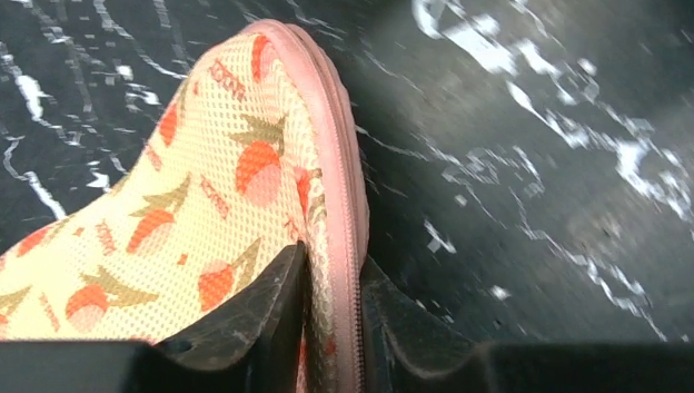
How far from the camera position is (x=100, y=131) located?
260 millimetres

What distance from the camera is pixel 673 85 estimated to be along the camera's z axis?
184 mm

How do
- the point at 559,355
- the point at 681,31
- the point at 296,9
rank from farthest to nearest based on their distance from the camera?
1. the point at 296,9
2. the point at 681,31
3. the point at 559,355

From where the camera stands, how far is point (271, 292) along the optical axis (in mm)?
114

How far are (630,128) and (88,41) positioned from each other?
0.267 meters

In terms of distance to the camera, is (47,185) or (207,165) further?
(47,185)

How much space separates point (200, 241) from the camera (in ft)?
0.648

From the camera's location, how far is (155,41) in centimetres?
24.6

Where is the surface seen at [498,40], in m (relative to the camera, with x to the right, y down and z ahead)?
(0.062, -0.064, 0.200)

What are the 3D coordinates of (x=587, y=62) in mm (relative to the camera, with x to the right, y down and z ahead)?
(95, -52, 191)

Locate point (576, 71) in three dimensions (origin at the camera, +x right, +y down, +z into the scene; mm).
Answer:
(91, -49, 193)

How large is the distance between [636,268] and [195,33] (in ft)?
0.738

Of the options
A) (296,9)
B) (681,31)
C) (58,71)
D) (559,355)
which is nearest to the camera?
(559,355)

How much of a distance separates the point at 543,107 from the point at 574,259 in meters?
0.063

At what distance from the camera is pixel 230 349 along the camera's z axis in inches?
3.07

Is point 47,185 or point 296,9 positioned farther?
point 47,185

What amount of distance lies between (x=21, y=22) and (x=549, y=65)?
28.4 centimetres

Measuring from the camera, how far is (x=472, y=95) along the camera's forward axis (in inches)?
8.04

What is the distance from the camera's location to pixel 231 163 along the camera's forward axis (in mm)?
185

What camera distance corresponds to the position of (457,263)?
0.692 ft

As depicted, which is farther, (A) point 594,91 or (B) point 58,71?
(B) point 58,71

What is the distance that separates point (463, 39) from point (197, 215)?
133 millimetres

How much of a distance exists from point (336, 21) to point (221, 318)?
0.166 m
